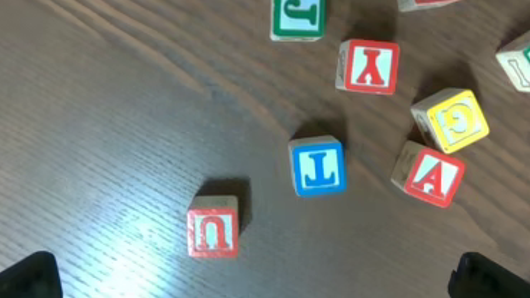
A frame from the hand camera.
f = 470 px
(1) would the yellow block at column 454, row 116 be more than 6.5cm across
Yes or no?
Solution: no
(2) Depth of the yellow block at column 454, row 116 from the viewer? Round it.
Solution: It's roughly 28cm from the lens.
